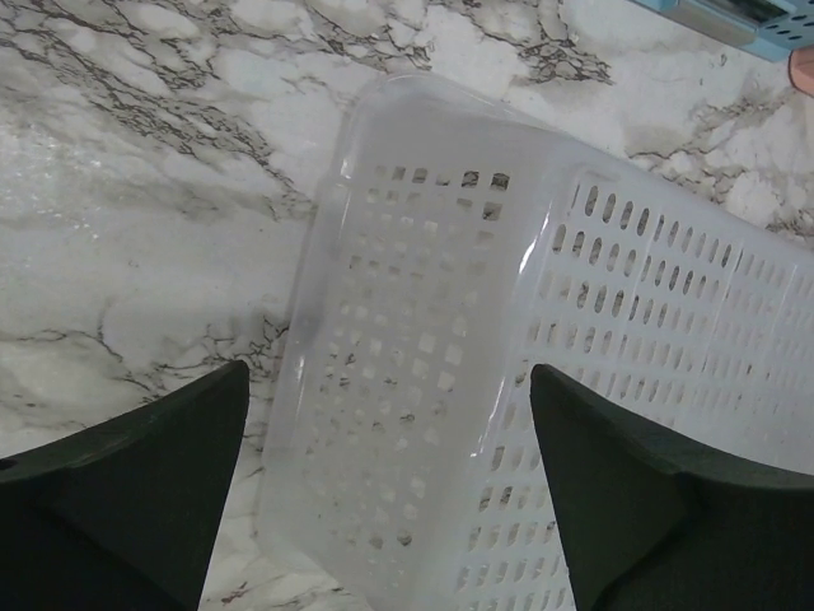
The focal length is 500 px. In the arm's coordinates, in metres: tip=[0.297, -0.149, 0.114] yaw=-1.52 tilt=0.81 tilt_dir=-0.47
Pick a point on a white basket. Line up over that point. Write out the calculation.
White basket: pixel (485, 247)
Spot straight below the gripper: (298, 313)
Error right in the picture ≈ 0.044 m
Error up in the picture ≈ 0.036 m
Picture right, in the arm's axes = (cos(yaw), sin(yaw)) = (cos(-1.52), sin(-1.52)) = (0.051, -0.999)
Picture up, in the arm's axes = (-sin(yaw), cos(yaw)) = (0.999, 0.051)
Move = error right × picture right + error up × picture up = 0.044 × (0.051, -0.999) + 0.036 × (0.999, 0.051) = (0.038, -0.042) m
Goal = tip + move = (0.297, -0.149) + (0.038, -0.042) = (0.335, -0.191) m
Distance to move = √(0.038² + (-0.042)²) = 0.057 m
Lined up before the move (within 0.02 m)? 0.057 ≥ 0.02, so no
